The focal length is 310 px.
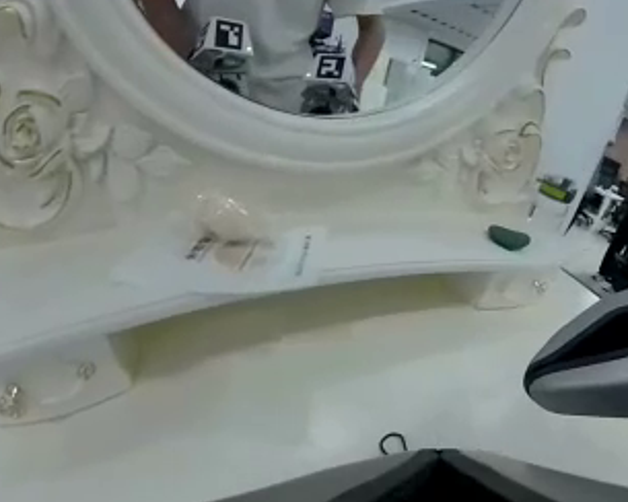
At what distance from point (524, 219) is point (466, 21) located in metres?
4.986

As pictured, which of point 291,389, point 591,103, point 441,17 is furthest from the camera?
point 441,17

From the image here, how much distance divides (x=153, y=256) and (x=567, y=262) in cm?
45.8

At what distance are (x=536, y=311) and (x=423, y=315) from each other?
0.185m

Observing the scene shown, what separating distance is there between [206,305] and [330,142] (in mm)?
182

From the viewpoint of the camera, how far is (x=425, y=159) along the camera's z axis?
0.350 m

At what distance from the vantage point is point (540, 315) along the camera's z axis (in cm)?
34.9

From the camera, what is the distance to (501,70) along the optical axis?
12.04 inches

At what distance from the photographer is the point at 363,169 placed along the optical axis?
328mm

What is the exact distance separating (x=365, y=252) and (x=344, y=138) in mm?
113

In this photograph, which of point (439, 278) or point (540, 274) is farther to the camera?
point (439, 278)

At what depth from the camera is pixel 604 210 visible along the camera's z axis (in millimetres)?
3326

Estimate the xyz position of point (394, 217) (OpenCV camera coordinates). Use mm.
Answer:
(92, -42, 364)

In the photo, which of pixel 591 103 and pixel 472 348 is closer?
pixel 472 348

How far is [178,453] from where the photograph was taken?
8.17 inches

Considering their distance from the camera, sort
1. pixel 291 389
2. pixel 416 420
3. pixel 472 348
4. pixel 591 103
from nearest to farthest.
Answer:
pixel 416 420, pixel 291 389, pixel 472 348, pixel 591 103

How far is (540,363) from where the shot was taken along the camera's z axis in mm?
137

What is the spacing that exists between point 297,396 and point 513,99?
1.374ft

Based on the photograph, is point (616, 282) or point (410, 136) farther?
point (616, 282)

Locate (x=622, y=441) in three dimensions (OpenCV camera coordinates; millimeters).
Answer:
(292, 189, 166)

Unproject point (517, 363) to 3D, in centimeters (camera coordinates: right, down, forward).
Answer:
(21.8, 12.3, 27.4)

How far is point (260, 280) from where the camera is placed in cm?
23.2

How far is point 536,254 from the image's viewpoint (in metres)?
0.320
